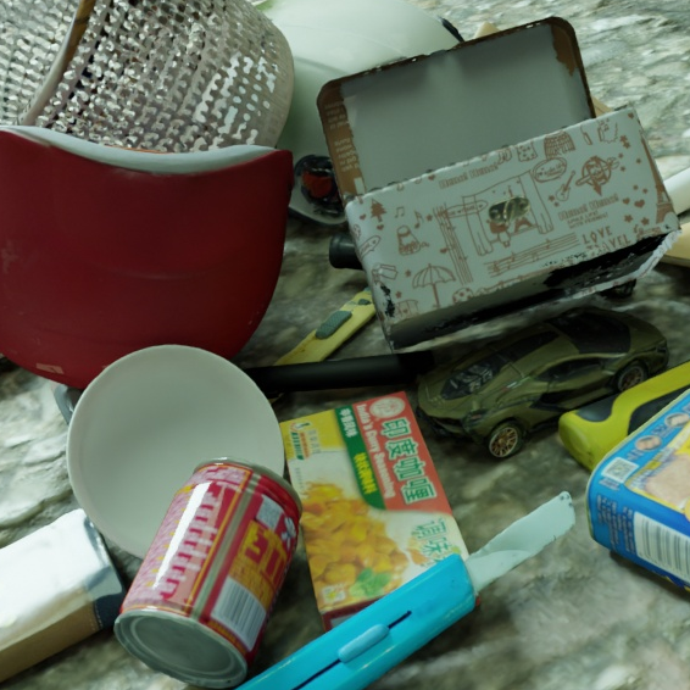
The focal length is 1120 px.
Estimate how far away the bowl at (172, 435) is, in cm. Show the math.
Opposite edges: (73, 494), (256, 384)
Actual size across the view ≈ 11.8 cm
Apparent size = √((256 − 73)² + (494 − 384)²) = 214 px
Distance from the camera = focal length × actual size / apparent size = 1120 × 11.8 / 214 = 61.8 cm
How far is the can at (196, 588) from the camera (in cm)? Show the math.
Opposite edges: (257, 465), (169, 675)
Actual size across the view ≈ 11.0 cm
Apparent size = √((257 − 169)² + (675 − 465)²) = 228 px
Distance from the camera = focal length × actual size / apparent size = 1120 × 11.0 / 228 = 54.0 cm
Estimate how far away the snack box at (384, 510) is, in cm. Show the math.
Opposite edges: (323, 411), (392, 591)
Actual size across the view ≈ 10.2 cm
Apparent size = √((392 − 323)² + (591 − 411)²) = 193 px
Distance from the camera = focal length × actual size / apparent size = 1120 × 10.2 / 193 = 59.2 cm
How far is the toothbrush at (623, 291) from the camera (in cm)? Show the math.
Opposite edges: (329, 247), (630, 297)
Actual size across the view ≈ 20.9 cm
Apparent size = √((630 − 329)² + (297 − 247)²) = 305 px
Distance from the camera = focal length × actual size / apparent size = 1120 × 20.9 / 305 = 76.7 cm
